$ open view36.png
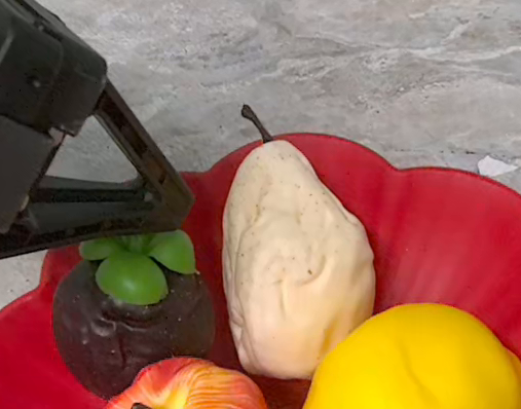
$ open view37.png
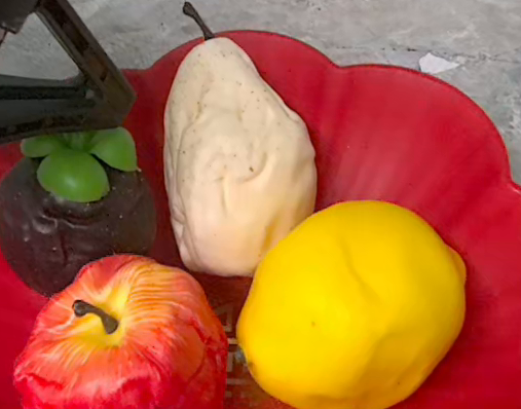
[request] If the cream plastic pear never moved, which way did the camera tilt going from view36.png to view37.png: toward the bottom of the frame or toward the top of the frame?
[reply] Toward the bottom of the frame
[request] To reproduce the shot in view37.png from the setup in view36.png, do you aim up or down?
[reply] Down
